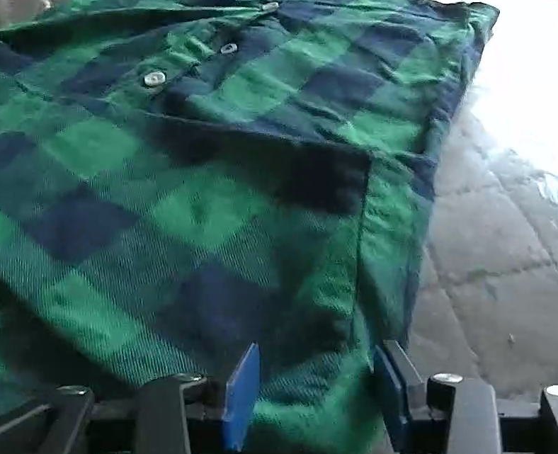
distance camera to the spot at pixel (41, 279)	18.7 centimetres.
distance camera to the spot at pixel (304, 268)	19.4 centimetres.
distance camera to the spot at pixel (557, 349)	17.5 centimetres.
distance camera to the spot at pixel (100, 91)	31.2 centimetres.
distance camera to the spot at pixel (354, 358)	16.1 centimetres.
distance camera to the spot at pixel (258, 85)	31.4 centimetres.
